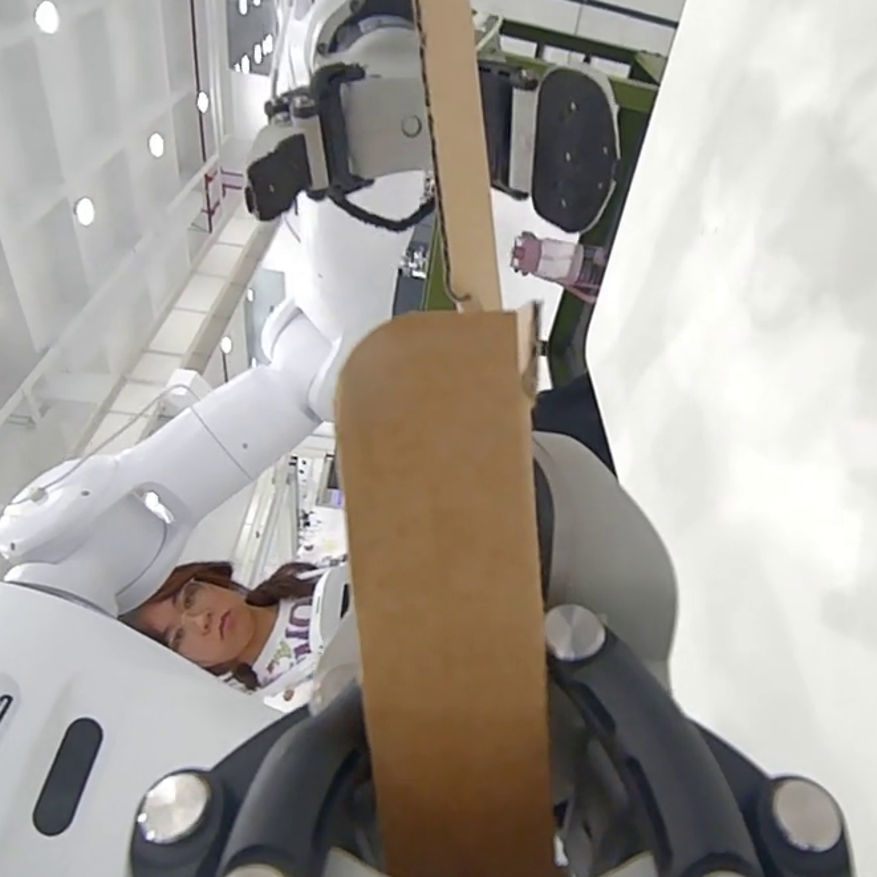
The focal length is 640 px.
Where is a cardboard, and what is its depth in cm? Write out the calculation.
Location: (433, 396)
Endpoints: (338, 416), (530, 407)
Apparent size = sqrt((530 - 338)**2 + (416 - 407)**2) = 192 px
Real size ~ 2.2 cm
Depth = focal length * real size / apparent size = 640 * 2.2 / 192 = 7.3 cm
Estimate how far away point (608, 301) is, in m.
0.696
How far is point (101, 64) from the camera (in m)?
5.058
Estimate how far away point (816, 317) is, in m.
0.335
